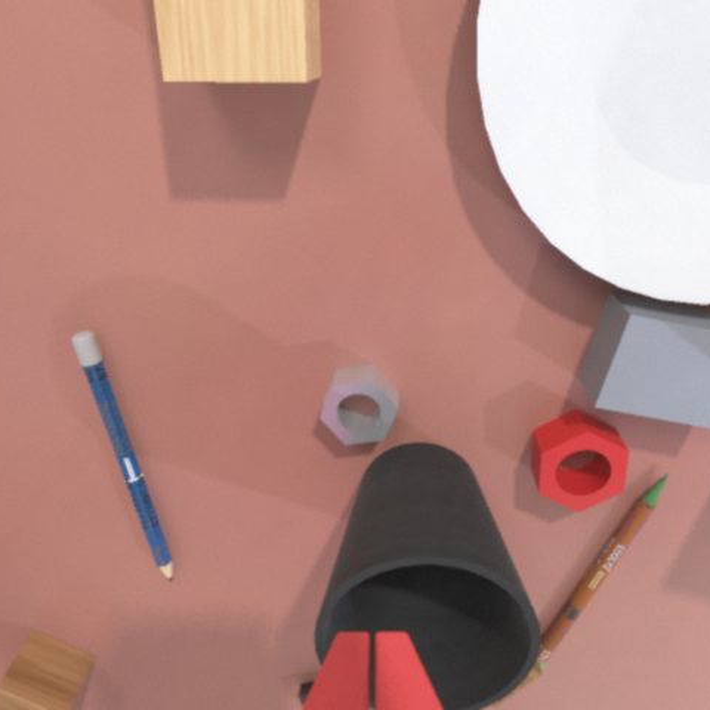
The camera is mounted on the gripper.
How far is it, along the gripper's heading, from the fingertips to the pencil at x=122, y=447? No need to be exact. 127 mm or so.
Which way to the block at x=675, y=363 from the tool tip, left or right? Right!
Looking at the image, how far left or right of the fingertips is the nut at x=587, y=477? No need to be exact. 85 mm to the right, approximately.
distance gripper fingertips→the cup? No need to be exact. The gap is 131 mm.
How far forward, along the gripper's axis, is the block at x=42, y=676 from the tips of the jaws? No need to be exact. Looks like 116 mm.
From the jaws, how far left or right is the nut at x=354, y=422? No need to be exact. For the nut at x=354, y=422: 7 mm to the left.
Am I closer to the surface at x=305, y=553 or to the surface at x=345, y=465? the surface at x=345, y=465
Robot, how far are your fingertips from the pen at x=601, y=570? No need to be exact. Around 183 mm to the pen at x=601, y=570.
